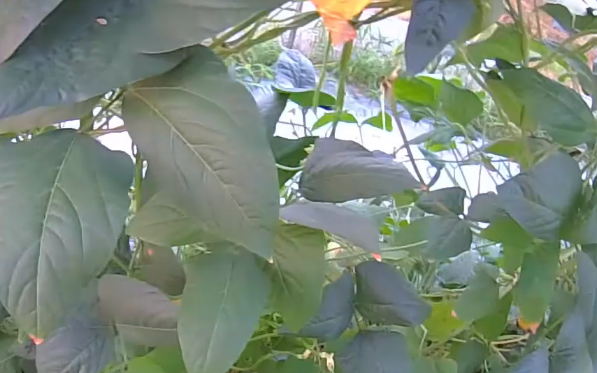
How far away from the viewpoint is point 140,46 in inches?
8.05

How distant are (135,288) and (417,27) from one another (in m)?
0.29

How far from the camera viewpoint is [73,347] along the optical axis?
32.8 centimetres

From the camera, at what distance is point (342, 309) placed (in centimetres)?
39.9

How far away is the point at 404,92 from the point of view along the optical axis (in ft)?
1.62

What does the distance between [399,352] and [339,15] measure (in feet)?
1.00

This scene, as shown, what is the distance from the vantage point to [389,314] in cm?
40.5

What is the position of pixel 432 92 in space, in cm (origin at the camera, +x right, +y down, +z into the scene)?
(16.5, -11.7, 49.7)

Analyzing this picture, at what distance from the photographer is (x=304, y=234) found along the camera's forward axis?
31.9 centimetres

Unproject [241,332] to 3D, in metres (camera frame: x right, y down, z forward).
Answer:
(-0.036, 0.096, 0.269)

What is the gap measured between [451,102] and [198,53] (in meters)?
0.36

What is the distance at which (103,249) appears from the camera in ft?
0.56

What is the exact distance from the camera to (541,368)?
1.205 feet

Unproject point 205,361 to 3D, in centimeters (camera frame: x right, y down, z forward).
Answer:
(-5.8, 11.3, 25.6)

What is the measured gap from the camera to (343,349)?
0.38m
